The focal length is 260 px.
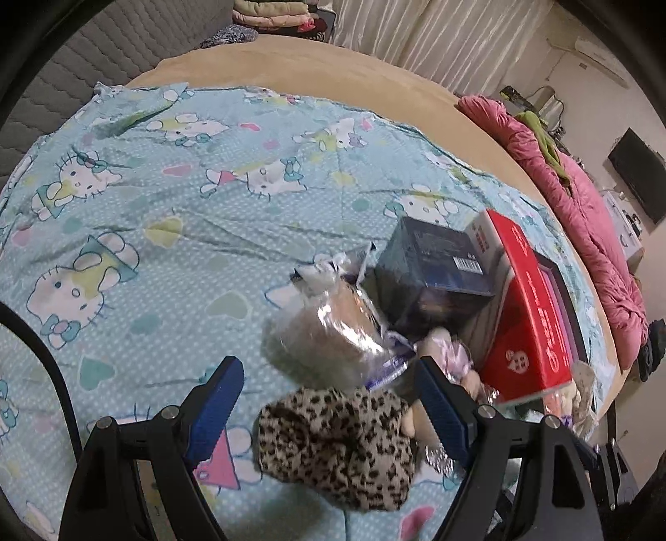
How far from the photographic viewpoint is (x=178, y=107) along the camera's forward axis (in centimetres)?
28.0

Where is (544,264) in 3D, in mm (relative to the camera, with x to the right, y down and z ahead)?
(388, -49, 341)

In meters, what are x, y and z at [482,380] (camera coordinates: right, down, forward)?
(0.128, 0.075, 0.179)

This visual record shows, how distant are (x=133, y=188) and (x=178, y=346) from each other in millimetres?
180

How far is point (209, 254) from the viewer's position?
18.9cm

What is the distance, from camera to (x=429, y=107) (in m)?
0.650

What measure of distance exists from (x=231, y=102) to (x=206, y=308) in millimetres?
371

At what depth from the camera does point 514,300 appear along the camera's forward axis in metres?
0.164

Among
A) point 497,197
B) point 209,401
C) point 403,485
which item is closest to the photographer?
point 209,401

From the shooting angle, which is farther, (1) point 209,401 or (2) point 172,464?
(1) point 209,401

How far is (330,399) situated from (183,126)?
380mm

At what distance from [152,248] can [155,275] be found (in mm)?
27

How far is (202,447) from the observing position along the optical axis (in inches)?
2.68

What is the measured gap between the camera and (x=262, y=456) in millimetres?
125

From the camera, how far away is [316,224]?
0.791 ft

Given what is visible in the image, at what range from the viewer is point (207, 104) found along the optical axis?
0.302 metres

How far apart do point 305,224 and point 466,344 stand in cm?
18.8

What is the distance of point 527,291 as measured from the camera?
16.3cm

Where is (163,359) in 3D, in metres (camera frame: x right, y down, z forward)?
(-0.111, 0.046, 0.139)

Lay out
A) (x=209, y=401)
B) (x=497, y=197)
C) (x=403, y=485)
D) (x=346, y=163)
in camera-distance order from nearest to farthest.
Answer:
(x=209, y=401), (x=403, y=485), (x=346, y=163), (x=497, y=197)

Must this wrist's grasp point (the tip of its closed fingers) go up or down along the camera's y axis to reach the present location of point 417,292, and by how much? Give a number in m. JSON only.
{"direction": "up", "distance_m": 0.034}

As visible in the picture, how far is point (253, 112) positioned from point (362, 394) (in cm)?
40.8

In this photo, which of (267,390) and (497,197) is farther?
(497,197)

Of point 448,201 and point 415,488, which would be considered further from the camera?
point 448,201

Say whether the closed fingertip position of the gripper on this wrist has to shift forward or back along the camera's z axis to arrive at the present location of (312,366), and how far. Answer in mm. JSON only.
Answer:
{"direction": "forward", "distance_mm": 20}

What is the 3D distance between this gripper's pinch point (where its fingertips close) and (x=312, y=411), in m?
0.035

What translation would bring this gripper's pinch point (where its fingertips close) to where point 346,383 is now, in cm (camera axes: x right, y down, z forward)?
(1.0, 2.2, 2.0)
